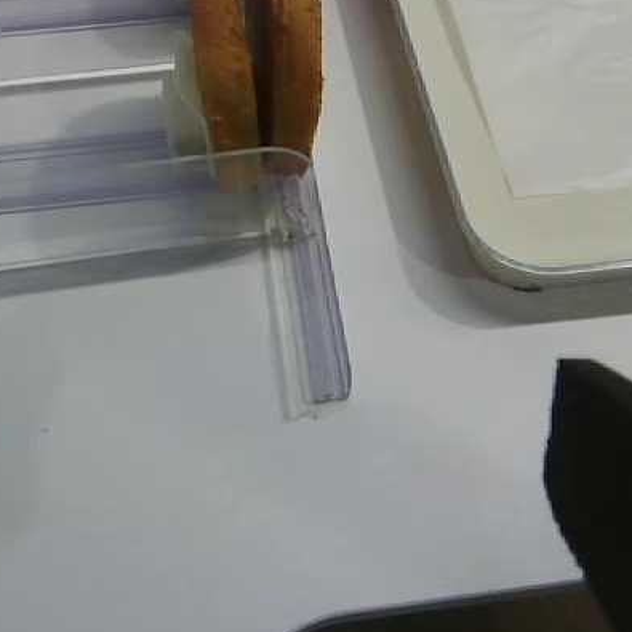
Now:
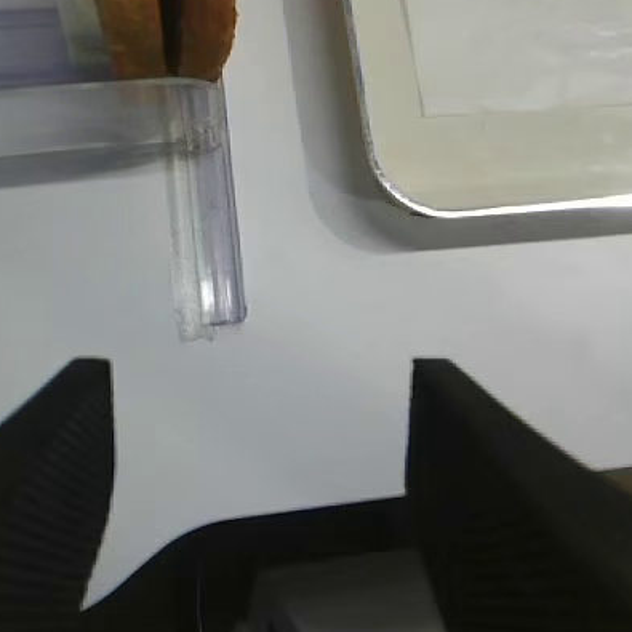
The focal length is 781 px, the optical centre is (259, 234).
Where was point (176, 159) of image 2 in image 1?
[272, 250]
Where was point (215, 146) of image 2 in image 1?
[309, 234]
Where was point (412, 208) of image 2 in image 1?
[511, 272]
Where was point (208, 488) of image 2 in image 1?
[322, 576]
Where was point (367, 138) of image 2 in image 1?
[458, 212]
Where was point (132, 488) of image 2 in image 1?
[239, 576]
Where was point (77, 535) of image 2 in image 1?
on the gripper
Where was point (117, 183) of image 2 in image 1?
[216, 272]
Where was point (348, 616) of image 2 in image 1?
out of view
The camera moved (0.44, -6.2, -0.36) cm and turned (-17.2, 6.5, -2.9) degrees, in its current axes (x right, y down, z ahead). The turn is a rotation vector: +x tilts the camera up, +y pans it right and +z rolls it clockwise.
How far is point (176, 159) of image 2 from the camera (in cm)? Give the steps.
Same point in image 1: (272, 250)
Lens distortion: small
With the camera's turn undone = (272, 250) rotated by (17.2, -6.5, 2.9) degrees = (187, 7)
Disparity in y = 7 - 159 = -152 px
Pixels from centre = 7 - 234 = -227 px
Depth = (focal length * move down - pixels from centre * move ahead) / disparity = (781 * (-6.2) - (-227) * (-0.36)) / (-152) = (-4842.2 - 81.72) / (-152) = -4923.92 / (-152) = 32.4 cm
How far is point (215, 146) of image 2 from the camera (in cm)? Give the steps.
Same point in image 1: (309, 234)
Lens distortion: small
With the camera's turn undone = (309, 234) rotated by (17.2, -6.5, 2.9) degrees = (226, -7)
Disparity in y = -7 - 146 = -153 px
Pixels from centre = -7 - 234 = -241 px
Depth = (focal length * move down - pixels from centre * move ahead) / disparity = (781 * (-6.2) - (-241) * (-0.36)) / (-153) = (-4842.2 - 86.76) / (-153) = -4928.96 / (-153) = 32.2 cm
